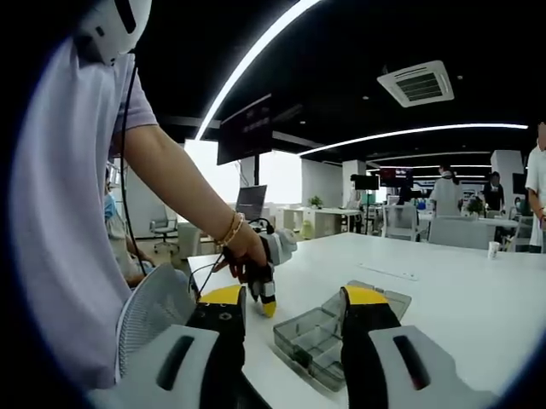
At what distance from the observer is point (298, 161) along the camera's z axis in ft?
19.25

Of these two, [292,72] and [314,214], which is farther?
[314,214]

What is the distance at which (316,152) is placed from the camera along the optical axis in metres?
5.76

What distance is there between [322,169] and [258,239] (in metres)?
6.34

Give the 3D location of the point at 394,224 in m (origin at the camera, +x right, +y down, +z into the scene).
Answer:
(1.387, 0.210, 2.007)

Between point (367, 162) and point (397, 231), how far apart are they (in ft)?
15.39

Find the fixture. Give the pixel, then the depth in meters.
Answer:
(313, 339), 0.253 meters

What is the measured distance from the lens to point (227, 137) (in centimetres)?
116.3

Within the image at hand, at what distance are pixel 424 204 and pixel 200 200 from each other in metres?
6.57

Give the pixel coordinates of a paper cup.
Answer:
(491, 248)

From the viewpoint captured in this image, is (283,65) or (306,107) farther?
(306,107)

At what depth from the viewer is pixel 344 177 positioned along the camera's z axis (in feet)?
20.49

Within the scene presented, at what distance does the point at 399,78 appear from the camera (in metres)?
1.45

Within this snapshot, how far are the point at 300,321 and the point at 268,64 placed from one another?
2.79 m

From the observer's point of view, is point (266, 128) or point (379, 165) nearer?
point (266, 128)

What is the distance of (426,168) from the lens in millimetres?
4803

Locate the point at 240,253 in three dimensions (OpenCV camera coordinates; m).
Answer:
(-0.085, 0.084, 0.318)

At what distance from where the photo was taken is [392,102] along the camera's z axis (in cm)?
239.2

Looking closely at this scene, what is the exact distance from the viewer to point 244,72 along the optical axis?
180.7cm
